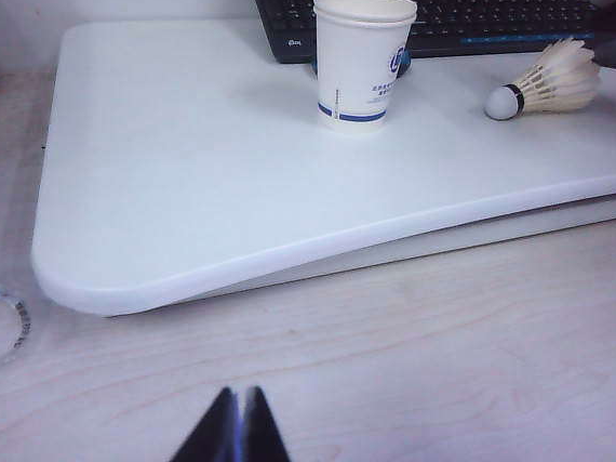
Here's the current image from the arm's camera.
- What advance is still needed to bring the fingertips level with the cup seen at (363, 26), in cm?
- ~28.4 centimetres.
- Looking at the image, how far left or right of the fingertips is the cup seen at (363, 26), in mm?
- Right by 55 millimetres.
